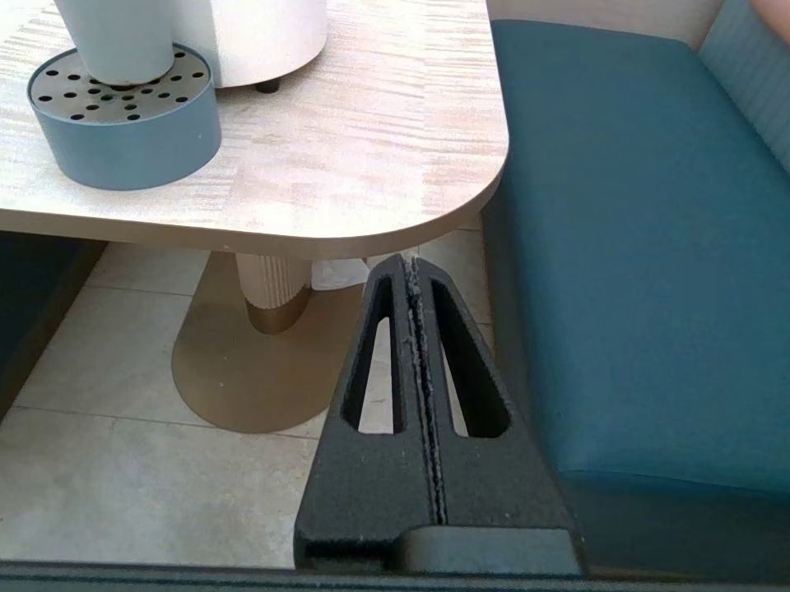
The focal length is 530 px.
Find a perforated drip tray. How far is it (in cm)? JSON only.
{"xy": [131, 134], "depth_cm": 33.1}
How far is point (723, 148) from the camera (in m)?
0.91
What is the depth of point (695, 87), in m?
1.05
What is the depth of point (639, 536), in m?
0.65
